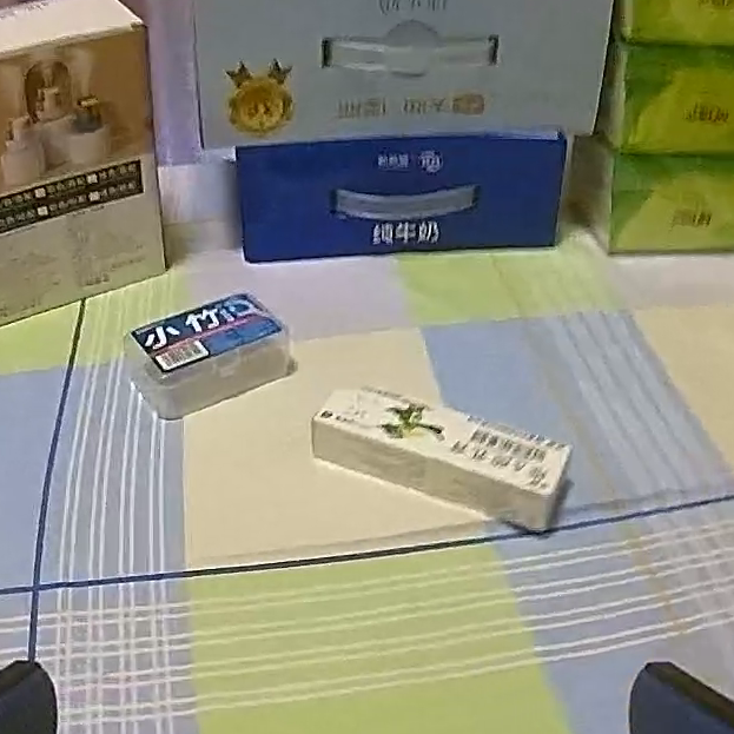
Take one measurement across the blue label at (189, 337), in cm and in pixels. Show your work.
True span ≈ 7.6 cm
Edges: (145, 353), (266, 311)
Span in pixels = √((266 - 145)² + (353 - 311)²) = 128 px
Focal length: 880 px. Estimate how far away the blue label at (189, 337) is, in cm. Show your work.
Distance = focal length · true span / span in pixels = 880 · 7.6 / 128 = 52.2 cm
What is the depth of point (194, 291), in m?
0.586
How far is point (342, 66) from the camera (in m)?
0.521
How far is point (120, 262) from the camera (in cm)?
57.5
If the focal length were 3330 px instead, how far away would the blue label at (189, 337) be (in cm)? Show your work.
Distance = focal length · true span / span in pixels = 3330 · 7.6 / 128 = 197.7 cm
